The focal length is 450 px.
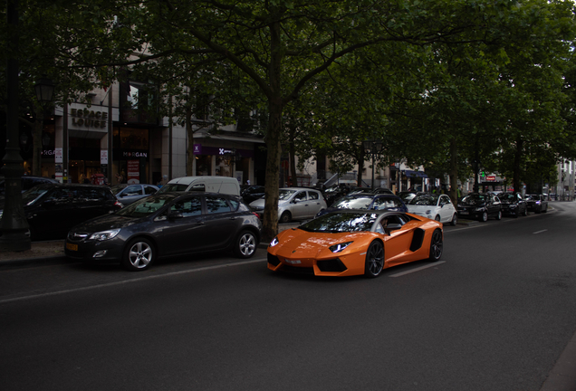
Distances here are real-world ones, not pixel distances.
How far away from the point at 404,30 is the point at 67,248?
905 centimetres

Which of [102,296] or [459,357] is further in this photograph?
[102,296]

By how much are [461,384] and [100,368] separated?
311 cm

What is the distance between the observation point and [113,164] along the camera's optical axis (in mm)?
31156

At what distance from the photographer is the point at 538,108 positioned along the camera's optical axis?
23500 millimetres

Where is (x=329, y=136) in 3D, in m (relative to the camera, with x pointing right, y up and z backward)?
(1.75, 2.51, -19.14)

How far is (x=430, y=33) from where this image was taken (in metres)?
10.7

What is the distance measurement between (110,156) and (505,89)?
23.1 meters

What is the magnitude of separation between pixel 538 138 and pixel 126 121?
27.1 m

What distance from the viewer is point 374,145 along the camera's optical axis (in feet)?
88.9

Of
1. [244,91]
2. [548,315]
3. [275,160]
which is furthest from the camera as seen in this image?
[244,91]

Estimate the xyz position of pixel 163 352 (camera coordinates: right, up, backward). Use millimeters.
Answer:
(-1211, -1528, -4391)

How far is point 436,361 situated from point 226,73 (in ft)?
48.8

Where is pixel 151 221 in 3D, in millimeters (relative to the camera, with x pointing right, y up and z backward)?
(-2696, -510, -8930)

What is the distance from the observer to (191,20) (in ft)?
35.8

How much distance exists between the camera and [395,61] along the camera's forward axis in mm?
12383

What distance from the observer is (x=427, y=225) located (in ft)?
32.6

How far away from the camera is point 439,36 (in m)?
10.8

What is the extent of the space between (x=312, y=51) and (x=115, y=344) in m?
9.69

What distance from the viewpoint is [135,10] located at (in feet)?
32.9

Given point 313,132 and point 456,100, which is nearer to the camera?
point 456,100

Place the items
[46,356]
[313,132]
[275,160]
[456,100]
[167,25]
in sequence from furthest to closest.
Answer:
[313,132] → [456,100] → [275,160] → [167,25] → [46,356]

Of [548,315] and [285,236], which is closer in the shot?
[548,315]
